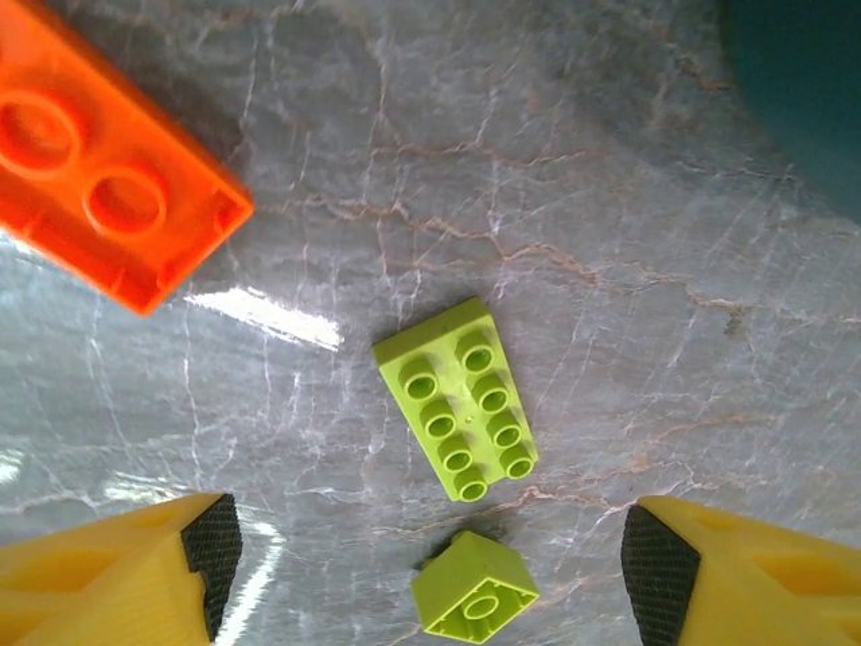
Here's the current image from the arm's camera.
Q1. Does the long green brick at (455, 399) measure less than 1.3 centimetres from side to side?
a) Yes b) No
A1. b

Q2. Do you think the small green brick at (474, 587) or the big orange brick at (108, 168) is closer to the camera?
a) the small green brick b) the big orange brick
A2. b

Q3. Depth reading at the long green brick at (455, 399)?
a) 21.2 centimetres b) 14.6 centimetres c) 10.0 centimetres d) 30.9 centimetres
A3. b

